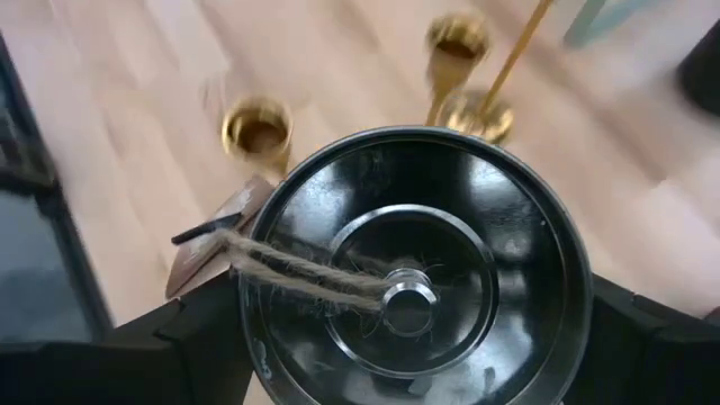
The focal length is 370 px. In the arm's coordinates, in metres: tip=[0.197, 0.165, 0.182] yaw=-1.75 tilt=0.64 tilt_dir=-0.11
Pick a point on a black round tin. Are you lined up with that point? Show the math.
Black round tin: at (416, 276)
Spot straight below the gripper: (392, 268)
Error right in the image ≈ 0.004 m
Error up in the image ≈ -0.004 m
Image right, in the arm's axes = (cos(yaw), sin(yaw)) = (cos(-1.75), sin(-1.75)) = (-0.178, -0.984)
Image up, in the arm's axes = (-sin(yaw), cos(yaw)) = (0.984, -0.178)
Move = error right × image right + error up × image up = 0.004 × (-0.178, -0.984) + (-0.004) × (0.984, -0.178) = (-0.005, -0.003) m
Target = tip + move = (0.197, 0.165) + (-0.005, -0.003) = (0.192, 0.162) m
Distance to move = √((-0.005)² + (-0.003)²) = 0.006 m
Lined up (within 0.02 m)? 0.006 < 0.02, so yes
